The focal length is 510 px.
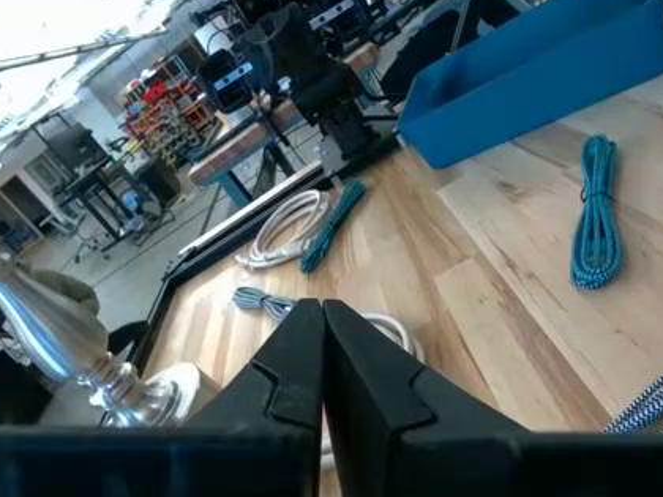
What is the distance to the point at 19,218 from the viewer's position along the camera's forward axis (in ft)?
14.422

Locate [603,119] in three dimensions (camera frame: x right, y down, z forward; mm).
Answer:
(241, -116, 478)

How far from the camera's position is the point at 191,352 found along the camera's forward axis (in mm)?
587

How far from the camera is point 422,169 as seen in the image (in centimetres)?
62.7

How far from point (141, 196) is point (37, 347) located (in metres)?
4.687

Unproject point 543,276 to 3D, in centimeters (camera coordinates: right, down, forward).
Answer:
(14.2, 1.9, 36.1)

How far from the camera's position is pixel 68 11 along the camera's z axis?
414.8 centimetres

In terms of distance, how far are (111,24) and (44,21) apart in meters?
0.547

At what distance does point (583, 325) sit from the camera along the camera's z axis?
31.1 cm

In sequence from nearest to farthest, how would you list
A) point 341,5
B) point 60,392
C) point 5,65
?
point 341,5 < point 60,392 < point 5,65

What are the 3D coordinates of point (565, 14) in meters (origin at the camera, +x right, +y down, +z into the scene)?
(0.293, -0.294, 0.666)

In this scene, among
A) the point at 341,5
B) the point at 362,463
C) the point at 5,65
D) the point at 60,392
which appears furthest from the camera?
the point at 5,65

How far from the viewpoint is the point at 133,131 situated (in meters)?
4.596

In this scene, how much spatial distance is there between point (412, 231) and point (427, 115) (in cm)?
13.9

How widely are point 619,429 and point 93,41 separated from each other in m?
4.981

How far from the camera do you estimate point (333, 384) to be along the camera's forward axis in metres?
0.090

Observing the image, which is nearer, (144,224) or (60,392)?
(60,392)

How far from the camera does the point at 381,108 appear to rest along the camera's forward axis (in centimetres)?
85.9

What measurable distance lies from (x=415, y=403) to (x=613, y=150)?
16.63 inches

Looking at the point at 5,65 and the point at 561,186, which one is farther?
the point at 5,65

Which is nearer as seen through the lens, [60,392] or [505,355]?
[505,355]

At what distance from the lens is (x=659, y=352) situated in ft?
0.894

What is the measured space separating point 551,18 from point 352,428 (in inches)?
28.56
